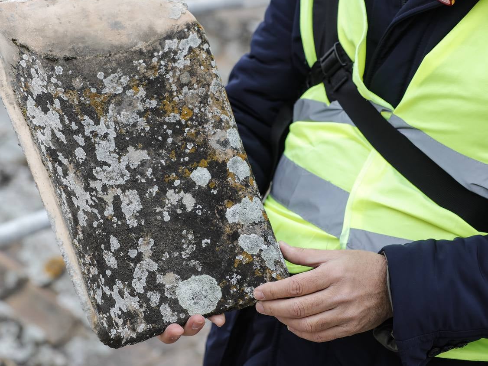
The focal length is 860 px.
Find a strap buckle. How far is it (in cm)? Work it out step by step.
Pixel: (335, 66)
Edges: (334, 44), (336, 90)
Size in the image = sqrt((336 - 334)^2 + (90 - 44)^2) = 46 px
Physical size: about 6.0 cm
Depth = focal length * physical size / size in the image = 860 * 6.0 / 46 = 112.2 cm
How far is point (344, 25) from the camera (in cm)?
108.9
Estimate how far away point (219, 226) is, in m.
1.008
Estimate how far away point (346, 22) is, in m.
1.086
